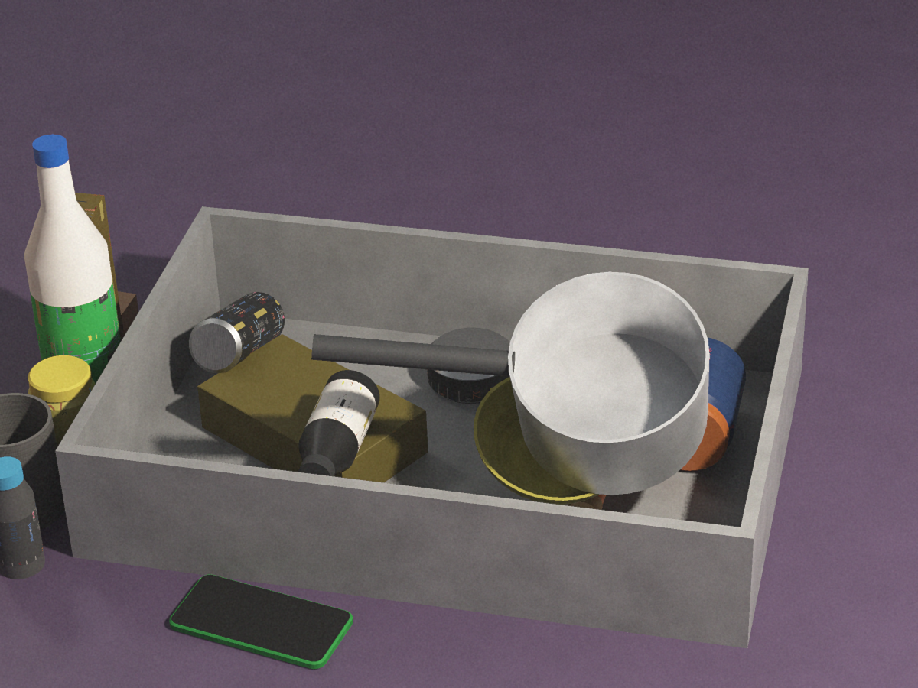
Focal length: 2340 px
**What's the depth to the pot @ x=586, y=378? Answer in metres. Just the number.**
2.07

**Where along the depth axis is the box @ x=285, y=403, counting from the camera? Answer in metres. Just the number.**
2.16

**Please tell me the depth of pixel x=284, y=637 as seen from the camera. Answer in metres. Just the number.**
1.97

**What is the distance between the camera and the bottle @ x=338, y=423? Answer in metres. Just the number.**
2.05

**Work out how far pixel x=763, y=268 is from the camera's viewpoint. Answer in metres. Just the number.**
2.20

